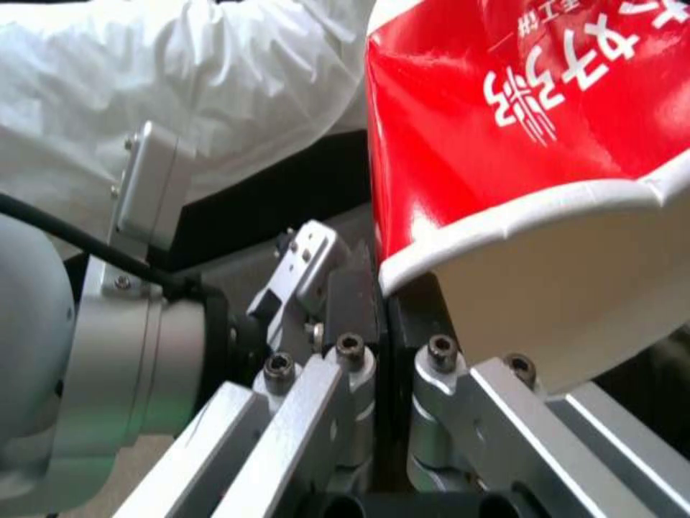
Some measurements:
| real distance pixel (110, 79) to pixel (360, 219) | 53 cm |
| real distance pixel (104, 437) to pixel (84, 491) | 4 cm |
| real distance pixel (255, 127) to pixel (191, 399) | 52 cm |
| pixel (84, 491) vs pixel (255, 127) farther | pixel (255, 127) |
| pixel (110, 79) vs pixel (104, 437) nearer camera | pixel (104, 437) |
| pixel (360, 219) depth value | 86 cm |
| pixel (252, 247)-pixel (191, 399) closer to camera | pixel (191, 399) |
